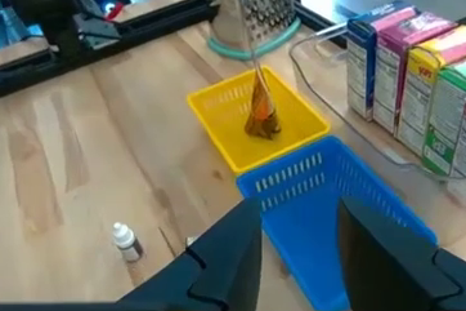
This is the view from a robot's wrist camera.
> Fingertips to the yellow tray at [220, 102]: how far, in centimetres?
41.9 cm
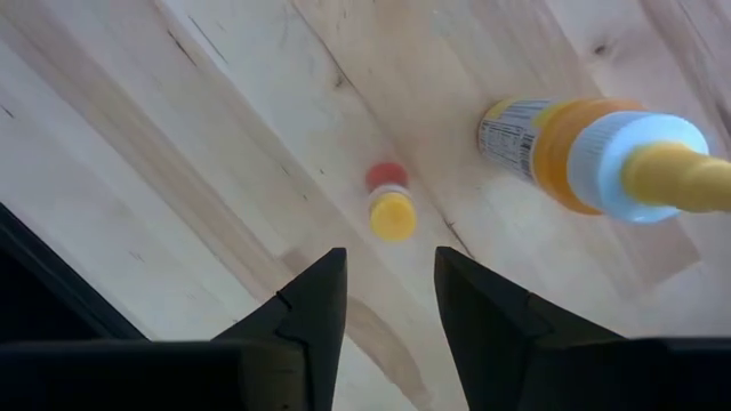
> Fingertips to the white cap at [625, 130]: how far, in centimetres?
6.7 cm
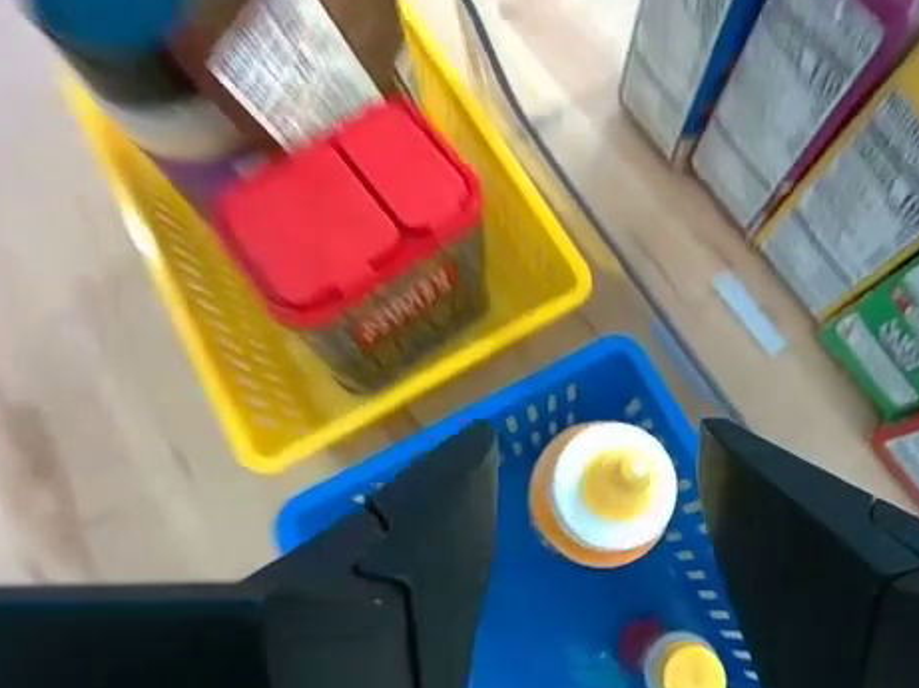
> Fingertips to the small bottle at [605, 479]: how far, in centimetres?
2.5 cm
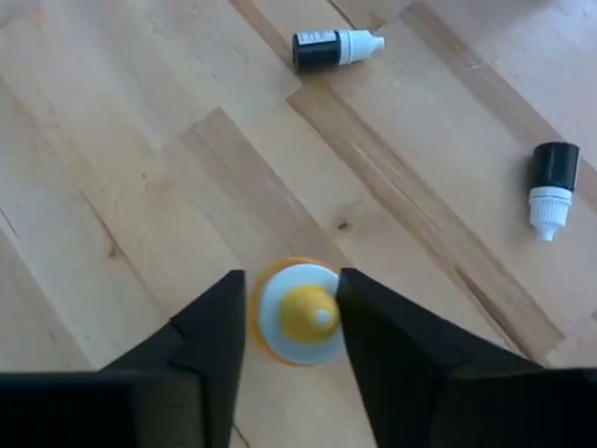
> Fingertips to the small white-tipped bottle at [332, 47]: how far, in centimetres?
15.0 cm
